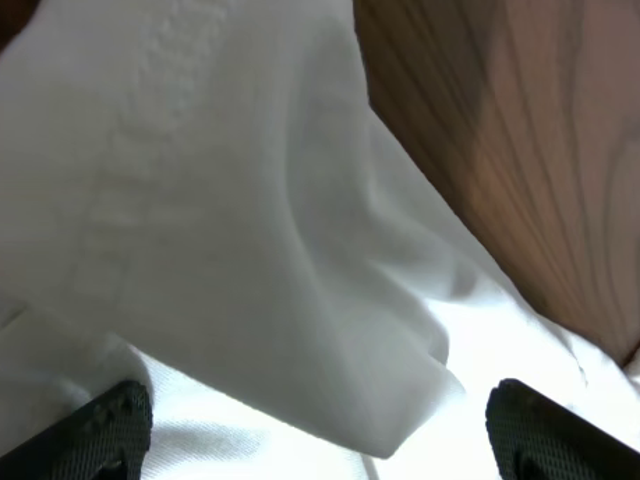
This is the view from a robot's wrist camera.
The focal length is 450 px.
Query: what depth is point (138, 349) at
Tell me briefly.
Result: 9.1 cm.
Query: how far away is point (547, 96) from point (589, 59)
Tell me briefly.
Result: About 2.6 cm, straight-line.
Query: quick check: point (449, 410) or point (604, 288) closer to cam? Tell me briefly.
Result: Point (449, 410) is closest.
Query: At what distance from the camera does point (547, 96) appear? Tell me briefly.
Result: Point (547, 96) sits about 15.1 cm away.
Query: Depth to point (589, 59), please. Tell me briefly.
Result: It's roughly 15.9 cm from the lens.
